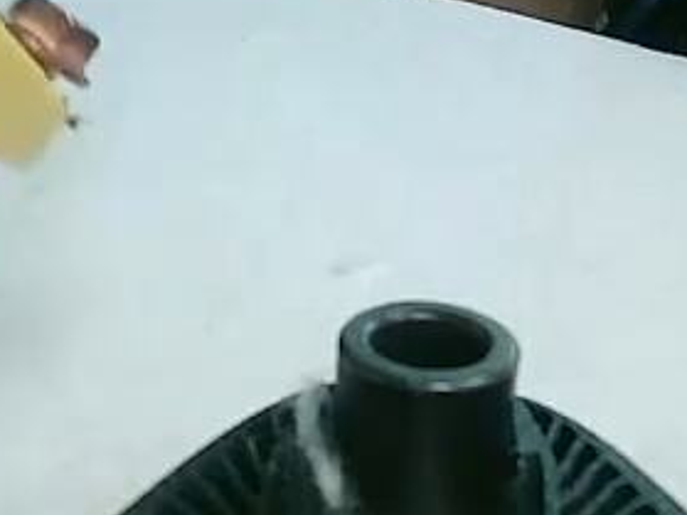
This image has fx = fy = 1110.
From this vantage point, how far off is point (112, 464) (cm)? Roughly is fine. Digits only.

29

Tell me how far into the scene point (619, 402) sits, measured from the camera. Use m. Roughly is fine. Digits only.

0.29

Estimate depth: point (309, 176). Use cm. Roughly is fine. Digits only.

39

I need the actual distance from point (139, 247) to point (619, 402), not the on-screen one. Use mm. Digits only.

160

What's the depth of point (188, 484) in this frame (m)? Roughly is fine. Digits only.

0.12

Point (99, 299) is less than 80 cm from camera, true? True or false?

True

